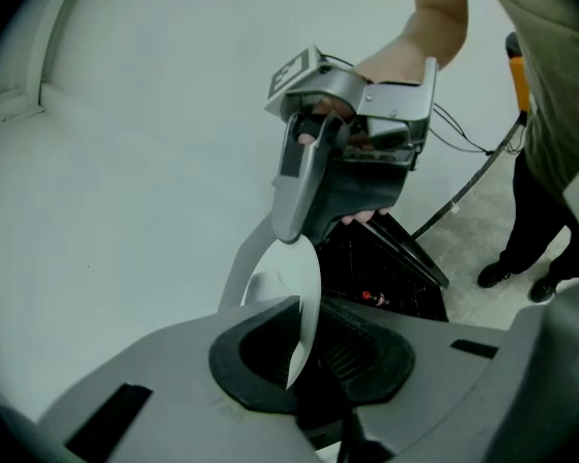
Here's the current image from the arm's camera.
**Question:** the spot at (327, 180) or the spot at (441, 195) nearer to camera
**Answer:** the spot at (327, 180)

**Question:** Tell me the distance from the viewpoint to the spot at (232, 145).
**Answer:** 50.8 centimeters

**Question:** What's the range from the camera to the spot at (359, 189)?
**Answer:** 12.5 centimeters

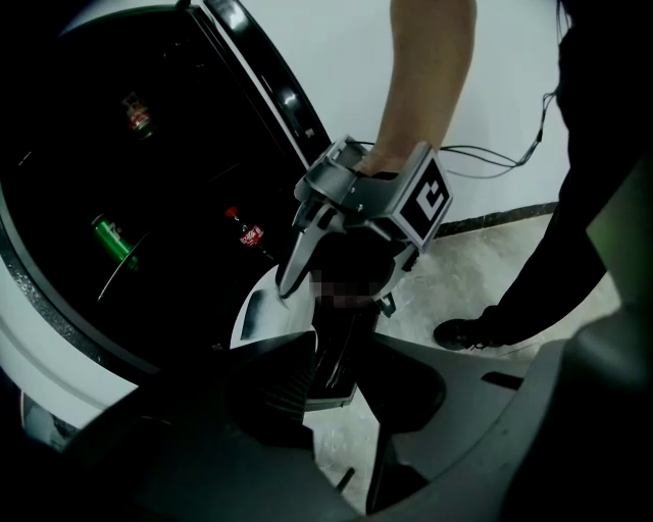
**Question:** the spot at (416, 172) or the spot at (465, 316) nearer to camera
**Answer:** the spot at (416, 172)

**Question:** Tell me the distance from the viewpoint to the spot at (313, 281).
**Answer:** 15.7 centimeters

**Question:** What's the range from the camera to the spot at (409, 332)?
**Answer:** 51.5 centimeters

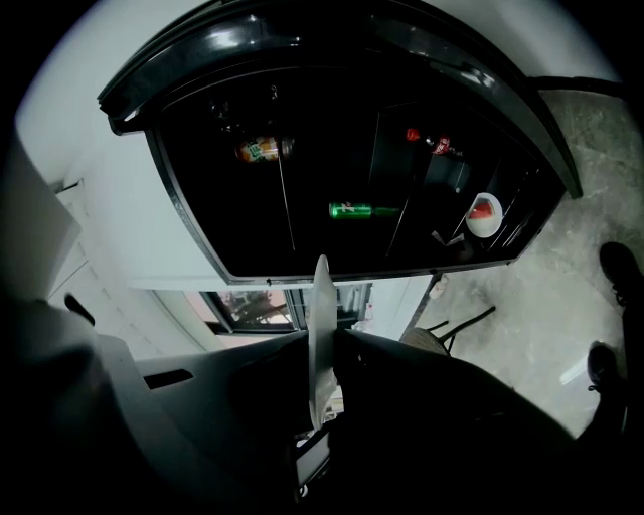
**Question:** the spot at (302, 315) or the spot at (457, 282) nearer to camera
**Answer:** the spot at (457, 282)

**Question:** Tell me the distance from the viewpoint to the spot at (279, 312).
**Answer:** 134.3 centimeters

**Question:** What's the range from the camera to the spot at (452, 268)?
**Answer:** 33.5 centimeters

